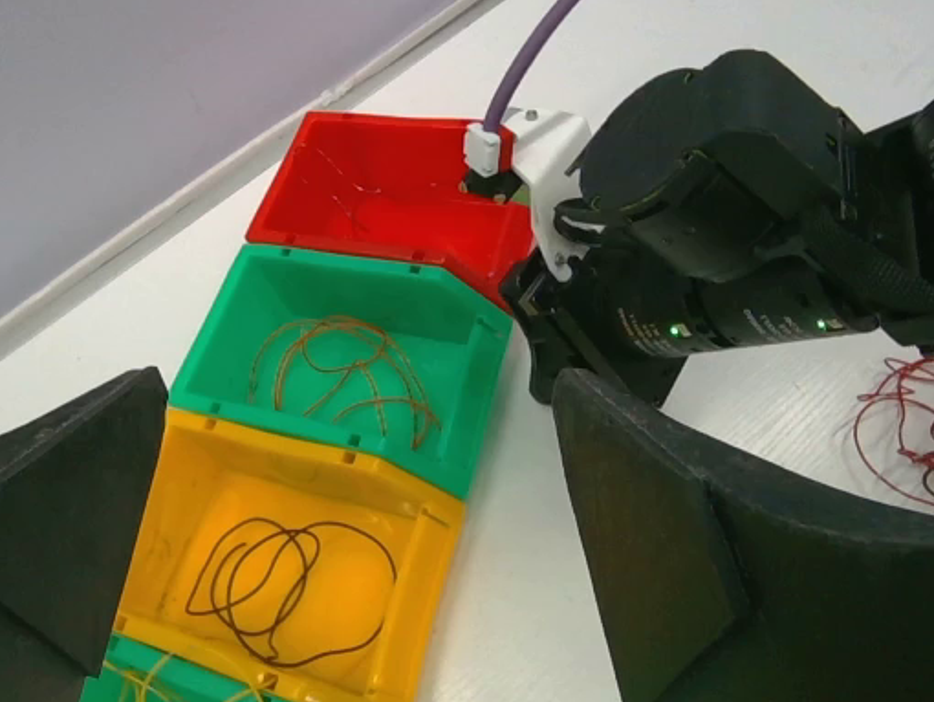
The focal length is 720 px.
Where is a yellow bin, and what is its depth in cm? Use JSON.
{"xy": [231, 484], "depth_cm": 46.2}
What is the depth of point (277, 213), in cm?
49.5
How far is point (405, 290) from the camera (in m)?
0.44
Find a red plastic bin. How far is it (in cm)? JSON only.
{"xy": [367, 184], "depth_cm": 55.7}
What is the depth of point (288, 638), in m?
0.41
